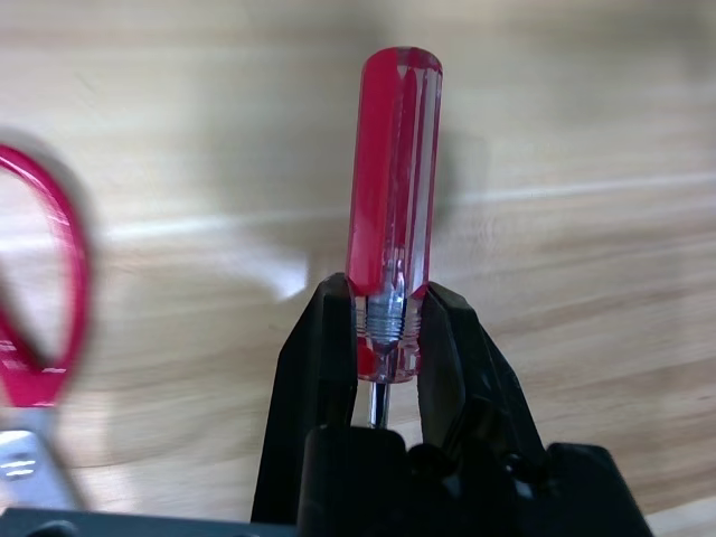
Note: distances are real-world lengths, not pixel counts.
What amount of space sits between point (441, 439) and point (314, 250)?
8.4 centimetres

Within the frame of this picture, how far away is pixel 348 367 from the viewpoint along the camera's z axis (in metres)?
0.084

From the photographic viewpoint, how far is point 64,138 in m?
0.145

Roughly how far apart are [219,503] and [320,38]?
6.60 inches

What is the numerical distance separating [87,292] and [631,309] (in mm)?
199

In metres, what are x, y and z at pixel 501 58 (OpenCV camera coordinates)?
(0.060, -0.086, 0.173)

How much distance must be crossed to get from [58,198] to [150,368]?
0.202 feet

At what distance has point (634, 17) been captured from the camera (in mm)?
183

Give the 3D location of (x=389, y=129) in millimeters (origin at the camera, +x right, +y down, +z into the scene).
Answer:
(10, -38, 116)

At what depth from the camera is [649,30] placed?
18.3 cm

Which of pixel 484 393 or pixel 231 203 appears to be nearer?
pixel 484 393

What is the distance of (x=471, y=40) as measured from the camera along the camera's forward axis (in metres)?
0.172

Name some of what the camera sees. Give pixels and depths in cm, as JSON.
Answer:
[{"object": "slim red-handled screwdriver", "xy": [394, 190], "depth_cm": 11.6}]

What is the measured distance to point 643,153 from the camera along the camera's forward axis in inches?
7.01

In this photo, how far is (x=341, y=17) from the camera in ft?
0.542

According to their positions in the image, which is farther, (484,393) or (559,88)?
(559,88)

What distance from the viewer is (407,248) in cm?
11.7
